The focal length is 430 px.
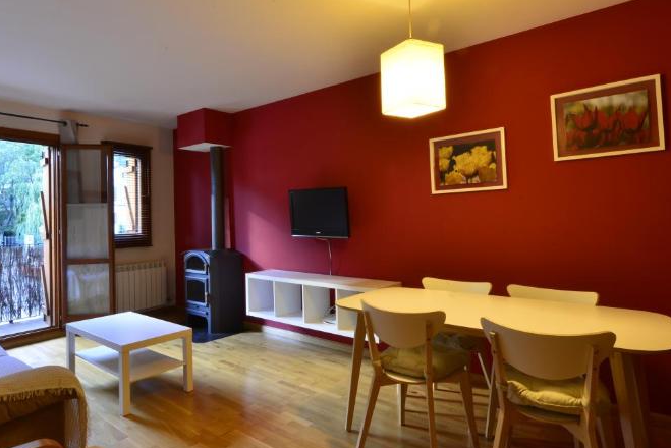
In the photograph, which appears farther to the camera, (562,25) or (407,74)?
(562,25)

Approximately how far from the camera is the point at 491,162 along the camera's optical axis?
3.39 metres

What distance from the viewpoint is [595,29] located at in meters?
3.01

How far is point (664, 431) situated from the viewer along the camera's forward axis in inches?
111

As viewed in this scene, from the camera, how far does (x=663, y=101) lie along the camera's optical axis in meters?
2.84

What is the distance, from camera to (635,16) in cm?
289

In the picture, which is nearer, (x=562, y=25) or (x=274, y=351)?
(x=562, y=25)

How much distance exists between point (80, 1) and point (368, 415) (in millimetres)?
2772

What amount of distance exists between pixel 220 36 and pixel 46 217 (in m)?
3.11

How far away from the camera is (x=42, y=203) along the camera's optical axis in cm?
437

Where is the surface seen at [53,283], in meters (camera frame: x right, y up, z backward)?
(-3.11, -0.66, -4.32)

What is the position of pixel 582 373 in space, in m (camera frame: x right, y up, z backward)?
(0.92, -0.57, -1.84)

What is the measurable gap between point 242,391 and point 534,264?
7.33ft

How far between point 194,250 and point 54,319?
169 centimetres

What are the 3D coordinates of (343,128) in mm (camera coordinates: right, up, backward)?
(42, 904, -4120)

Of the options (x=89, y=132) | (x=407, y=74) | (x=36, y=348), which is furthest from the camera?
(x=89, y=132)

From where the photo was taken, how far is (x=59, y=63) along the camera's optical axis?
10.0 feet

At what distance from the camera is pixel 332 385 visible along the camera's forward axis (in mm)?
3257

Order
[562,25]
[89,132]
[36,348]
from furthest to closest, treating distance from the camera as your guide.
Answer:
1. [89,132]
2. [36,348]
3. [562,25]

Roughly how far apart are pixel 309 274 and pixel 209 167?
80.5 inches

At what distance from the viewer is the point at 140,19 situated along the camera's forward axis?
250 cm

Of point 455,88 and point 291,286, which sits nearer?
point 455,88

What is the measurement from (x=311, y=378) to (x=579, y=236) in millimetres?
2102
